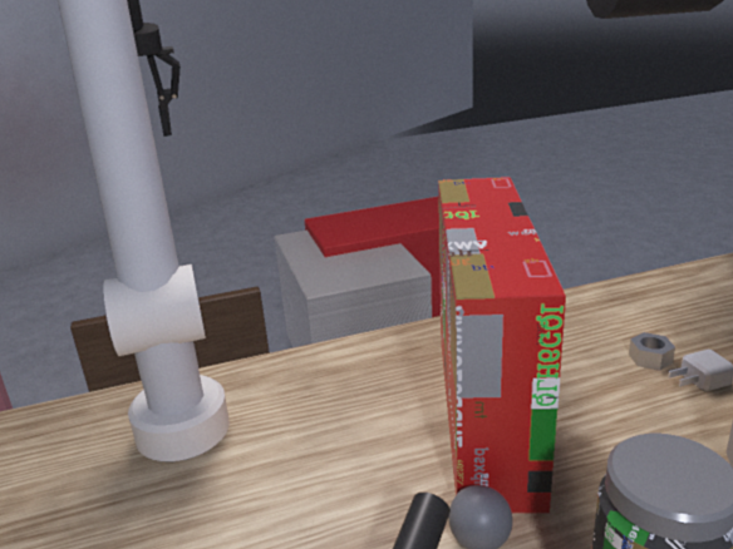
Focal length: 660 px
The nut at (x=652, y=351) is how far from the jar at (x=667, y=505)?
A) 21.0 centimetres
B) 49.1 centimetres
C) 32.1 centimetres
D) 13.8 centimetres
-> C) 32.1 centimetres
Tell me if the nut at (x=652, y=351) is beyond 80 centimetres from the camera.
A) No
B) Yes
-> A) No
Tell me the distance from the camera to the jar at (x=667, y=505).
A) 27.9 centimetres
B) 40.5 centimetres
C) 58.9 centimetres
D) 85.5 centimetres
-> A) 27.9 centimetres
